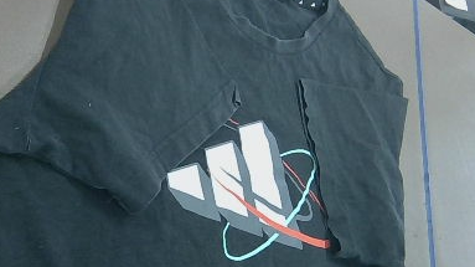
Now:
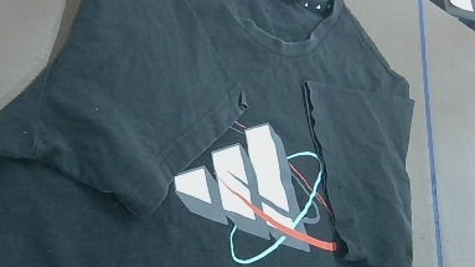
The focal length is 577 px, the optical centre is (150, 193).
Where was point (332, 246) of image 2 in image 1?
[325, 243]
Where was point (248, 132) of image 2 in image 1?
[242, 129]
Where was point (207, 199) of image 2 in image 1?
[200, 195]
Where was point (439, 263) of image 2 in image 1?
[431, 262]
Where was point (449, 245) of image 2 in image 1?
[442, 243]
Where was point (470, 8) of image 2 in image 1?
[465, 7]
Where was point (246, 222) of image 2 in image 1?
[238, 219]
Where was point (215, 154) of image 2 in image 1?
[208, 151]
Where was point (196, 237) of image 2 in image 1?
[189, 234]
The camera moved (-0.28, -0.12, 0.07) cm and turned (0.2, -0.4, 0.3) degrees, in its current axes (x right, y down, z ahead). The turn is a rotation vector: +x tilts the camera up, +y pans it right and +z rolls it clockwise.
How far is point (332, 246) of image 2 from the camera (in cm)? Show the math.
Same point in image 1: (325, 243)
Lens distortion: small
Corrected for the turn = (325, 243) rotated by (-0.2, 0.4, -0.3) degrees = (330, 244)
Shift in x = 330 - 332 = -2 px, too small to triangulate
Depth by eye: about 57.5 cm
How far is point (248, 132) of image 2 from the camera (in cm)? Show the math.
Same point in image 1: (242, 129)
Lens distortion: small
Corrected for the turn = (242, 129) rotated by (-0.2, 0.4, -0.3) degrees = (246, 130)
Shift in x = 246 - 248 = -2 px, too small to triangulate
Depth by eye: about 54.0 cm
